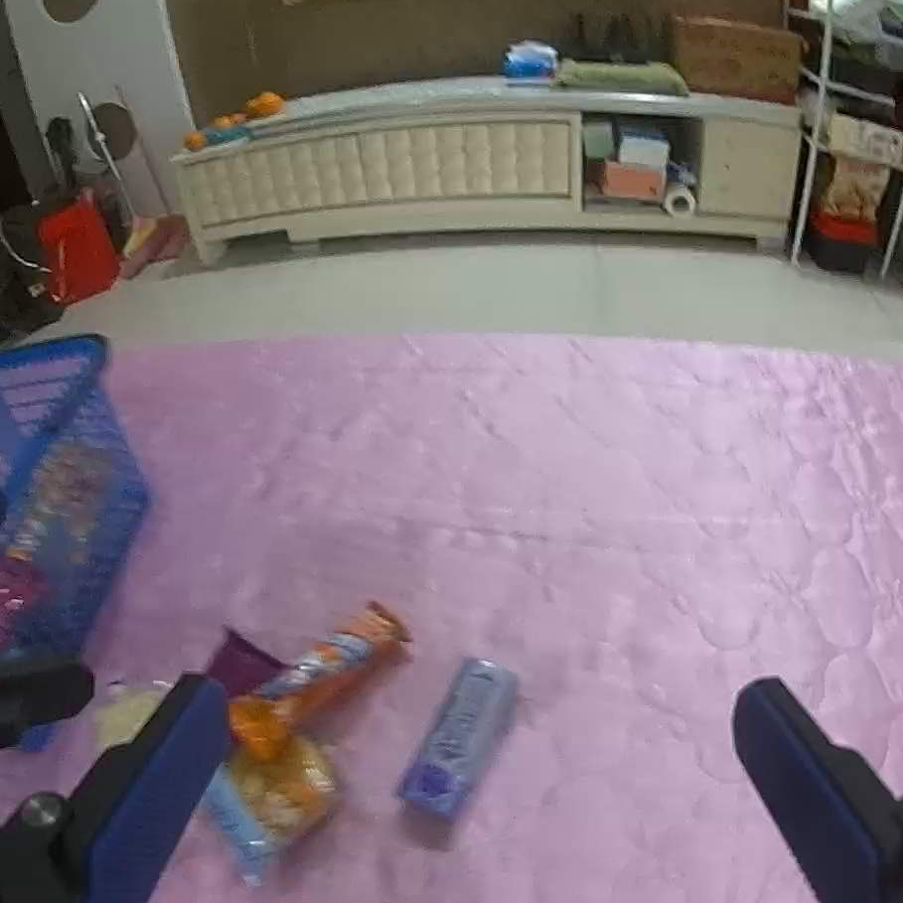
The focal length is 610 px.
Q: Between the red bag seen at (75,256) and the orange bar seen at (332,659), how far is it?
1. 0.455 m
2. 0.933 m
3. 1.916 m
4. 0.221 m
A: 3
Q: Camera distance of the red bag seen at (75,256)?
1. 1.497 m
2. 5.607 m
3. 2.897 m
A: 1
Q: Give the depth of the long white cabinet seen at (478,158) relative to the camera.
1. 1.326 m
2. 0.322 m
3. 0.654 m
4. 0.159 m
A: 1
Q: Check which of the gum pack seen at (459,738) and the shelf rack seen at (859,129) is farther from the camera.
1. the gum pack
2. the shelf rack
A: 2
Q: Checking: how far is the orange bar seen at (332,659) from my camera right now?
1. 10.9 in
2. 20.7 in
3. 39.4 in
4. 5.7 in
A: 1
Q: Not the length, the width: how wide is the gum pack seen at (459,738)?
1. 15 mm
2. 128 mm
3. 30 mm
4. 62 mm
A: 3
